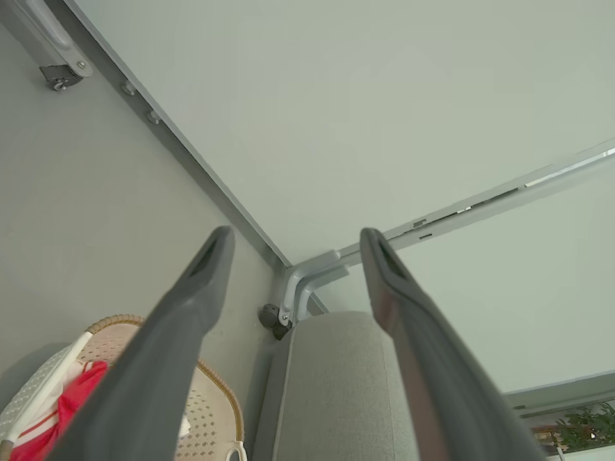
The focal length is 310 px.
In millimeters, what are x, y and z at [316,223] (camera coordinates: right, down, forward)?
(27, -19, 921)

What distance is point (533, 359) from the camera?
3.914 feet

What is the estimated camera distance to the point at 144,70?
0.71 meters

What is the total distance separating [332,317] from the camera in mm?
824

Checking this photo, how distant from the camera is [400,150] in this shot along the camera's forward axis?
0.79m

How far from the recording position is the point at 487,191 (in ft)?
2.73

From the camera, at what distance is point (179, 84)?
28.59 inches

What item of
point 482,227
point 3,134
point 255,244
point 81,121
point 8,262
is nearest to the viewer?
point 8,262

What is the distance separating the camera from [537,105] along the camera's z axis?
2.317 ft

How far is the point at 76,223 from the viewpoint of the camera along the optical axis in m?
0.54

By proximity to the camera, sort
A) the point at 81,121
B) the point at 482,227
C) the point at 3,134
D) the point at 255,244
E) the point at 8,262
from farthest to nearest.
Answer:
the point at 255,244, the point at 482,227, the point at 81,121, the point at 3,134, the point at 8,262

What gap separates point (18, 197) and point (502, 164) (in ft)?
3.33

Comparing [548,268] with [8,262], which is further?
[548,268]

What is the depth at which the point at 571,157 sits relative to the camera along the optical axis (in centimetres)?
76.5

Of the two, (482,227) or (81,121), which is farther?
(482,227)

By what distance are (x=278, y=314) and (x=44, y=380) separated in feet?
2.13

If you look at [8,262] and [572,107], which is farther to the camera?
[572,107]

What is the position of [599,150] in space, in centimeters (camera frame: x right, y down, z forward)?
(69.4, -19.0, 74.9)

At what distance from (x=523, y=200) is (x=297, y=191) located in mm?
591

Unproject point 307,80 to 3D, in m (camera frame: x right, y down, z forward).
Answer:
(0.001, -0.337, 0.709)

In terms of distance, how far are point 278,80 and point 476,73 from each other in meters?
0.43

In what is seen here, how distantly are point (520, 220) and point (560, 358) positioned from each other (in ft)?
2.34

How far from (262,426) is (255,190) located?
23.39 inches
